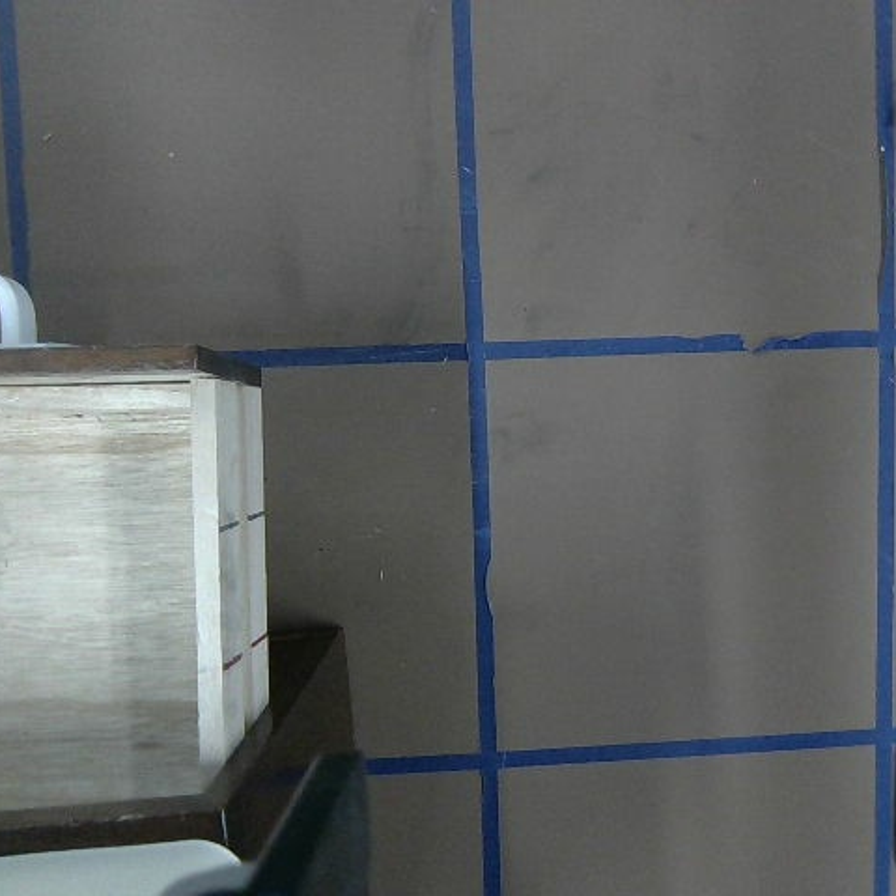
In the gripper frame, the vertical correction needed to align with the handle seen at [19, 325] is 8.7 cm up.
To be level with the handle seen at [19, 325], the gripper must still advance 17.4 cm.
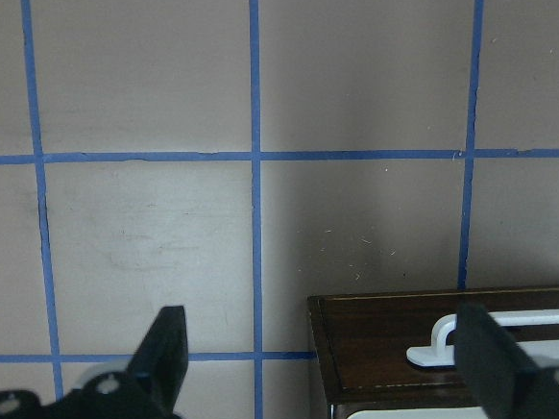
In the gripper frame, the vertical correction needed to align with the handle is 12.1 cm down.
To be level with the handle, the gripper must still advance 17.5 cm.
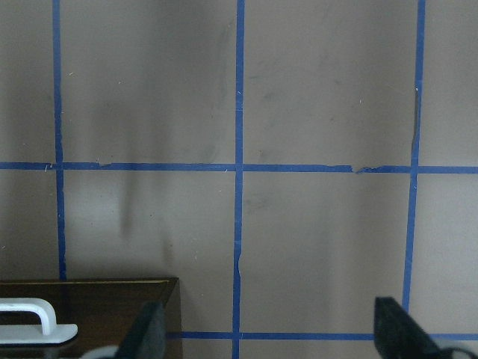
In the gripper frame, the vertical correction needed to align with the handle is 8.7 cm down.
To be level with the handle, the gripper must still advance 17.4 cm.
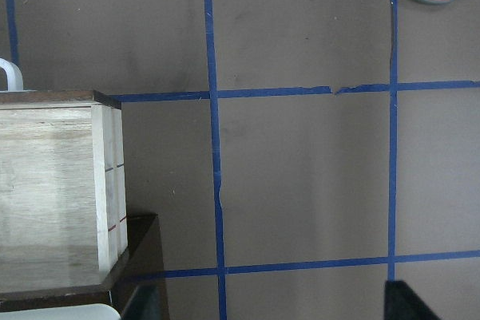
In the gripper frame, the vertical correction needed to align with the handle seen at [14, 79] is 10.7 cm up.
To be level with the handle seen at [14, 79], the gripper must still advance 16.7 cm.
